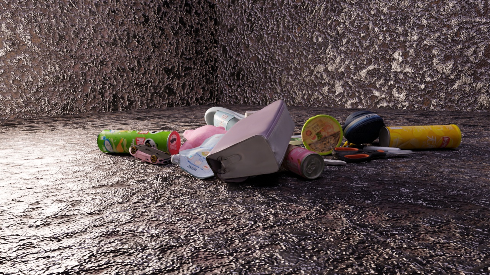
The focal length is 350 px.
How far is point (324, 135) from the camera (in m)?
0.96
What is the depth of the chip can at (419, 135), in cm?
102.6
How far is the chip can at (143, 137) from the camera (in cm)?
100.0
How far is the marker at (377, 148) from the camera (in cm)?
99.2
